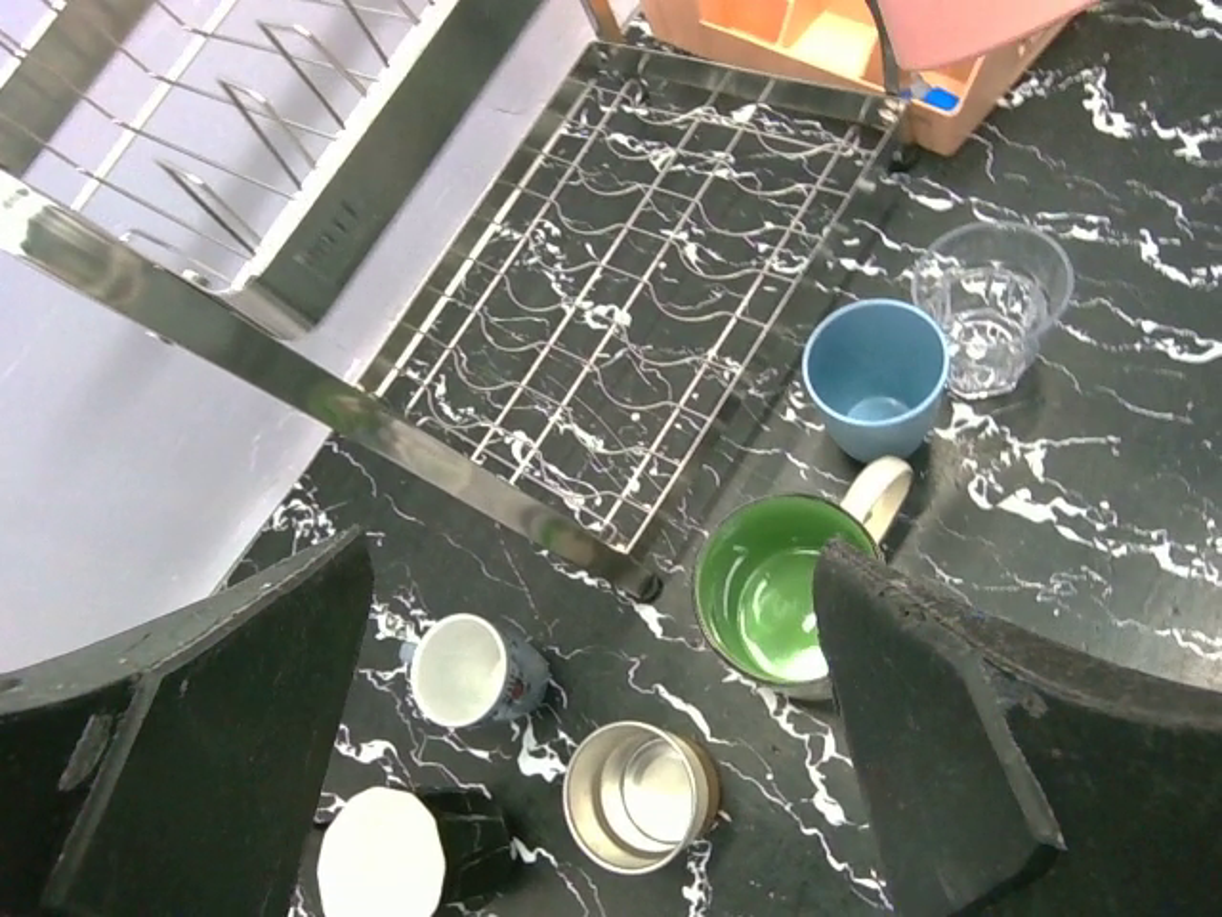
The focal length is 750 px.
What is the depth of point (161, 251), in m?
0.540
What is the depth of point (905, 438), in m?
0.435
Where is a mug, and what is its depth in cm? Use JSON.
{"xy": [472, 677], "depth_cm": 46.9}
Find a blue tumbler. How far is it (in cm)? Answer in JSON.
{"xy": [875, 362], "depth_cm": 47.3}
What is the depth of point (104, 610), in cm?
62.9
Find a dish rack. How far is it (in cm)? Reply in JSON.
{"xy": [566, 358], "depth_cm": 62.6}
